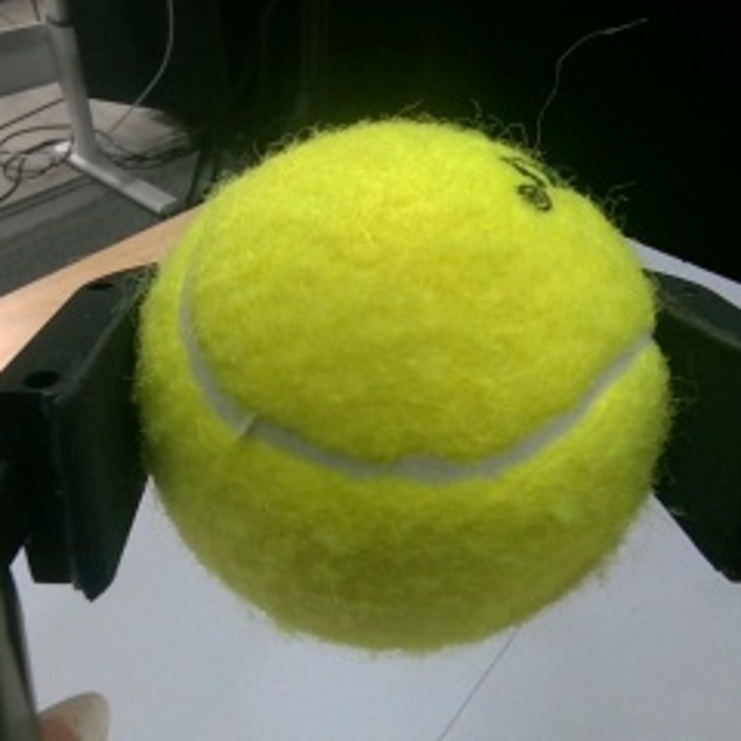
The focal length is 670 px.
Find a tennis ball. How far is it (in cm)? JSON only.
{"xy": [402, 384], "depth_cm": 7.4}
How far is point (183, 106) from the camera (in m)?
1.882
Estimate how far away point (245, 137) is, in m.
1.893
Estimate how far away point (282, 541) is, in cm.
7.9
